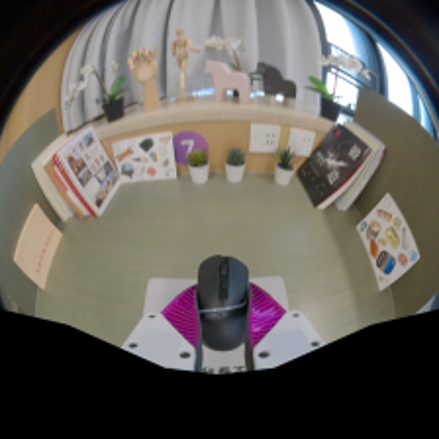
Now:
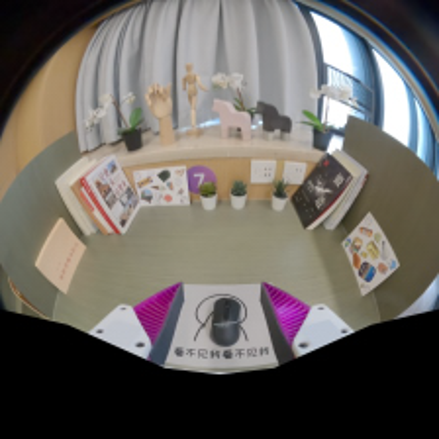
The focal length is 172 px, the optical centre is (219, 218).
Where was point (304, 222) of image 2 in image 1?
[314, 200]
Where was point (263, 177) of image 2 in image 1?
[265, 145]
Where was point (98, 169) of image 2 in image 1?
[73, 143]
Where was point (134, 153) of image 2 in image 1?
[113, 123]
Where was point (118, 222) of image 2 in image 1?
[93, 202]
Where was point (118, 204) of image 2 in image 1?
[93, 181]
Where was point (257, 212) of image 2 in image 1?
[258, 186]
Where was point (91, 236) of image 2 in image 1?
[68, 221]
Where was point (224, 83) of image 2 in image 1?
[219, 44]
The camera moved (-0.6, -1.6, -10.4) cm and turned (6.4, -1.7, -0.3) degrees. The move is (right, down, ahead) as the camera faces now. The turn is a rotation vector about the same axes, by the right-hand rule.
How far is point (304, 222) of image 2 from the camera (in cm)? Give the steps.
Same point in image 1: (314, 200)
Lens distortion: too large to triangulate
Depth by eye ≈ 52.6 cm
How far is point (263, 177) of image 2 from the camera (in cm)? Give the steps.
Same point in image 1: (265, 145)
Lens distortion: too large to triangulate
Depth by eye ≈ 57.4 cm
